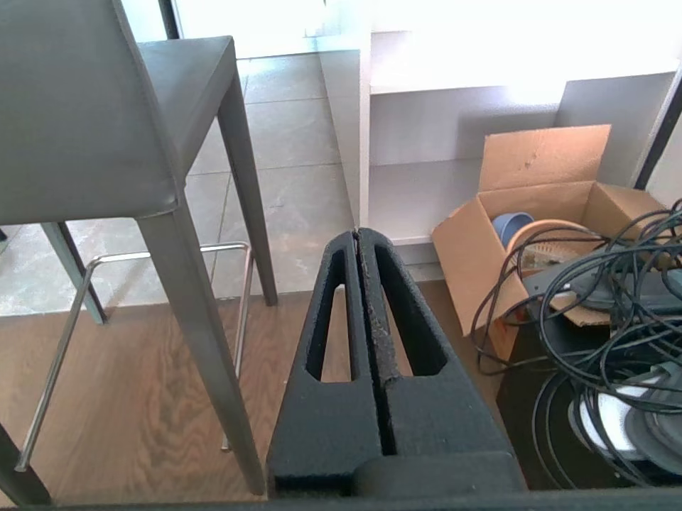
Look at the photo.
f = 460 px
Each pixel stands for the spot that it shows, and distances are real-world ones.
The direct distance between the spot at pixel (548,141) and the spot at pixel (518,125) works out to 0.36 m.
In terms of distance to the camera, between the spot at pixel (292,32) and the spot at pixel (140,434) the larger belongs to the spot at pixel (292,32).
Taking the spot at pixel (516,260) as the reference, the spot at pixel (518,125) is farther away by 0.45 m.
